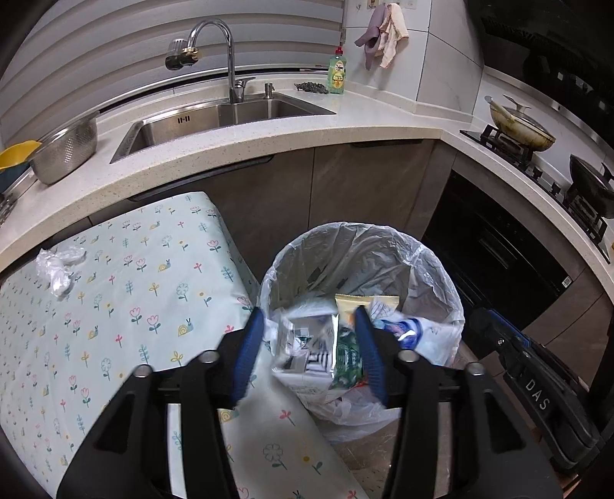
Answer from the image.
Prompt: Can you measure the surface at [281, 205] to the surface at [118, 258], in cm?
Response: about 38.0 cm

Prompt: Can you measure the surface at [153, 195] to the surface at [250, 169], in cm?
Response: about 19.9 cm

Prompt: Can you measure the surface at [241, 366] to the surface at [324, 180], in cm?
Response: about 54.3 cm

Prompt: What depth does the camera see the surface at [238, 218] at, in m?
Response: about 0.513 m

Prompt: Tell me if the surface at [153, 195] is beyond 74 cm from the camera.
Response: no

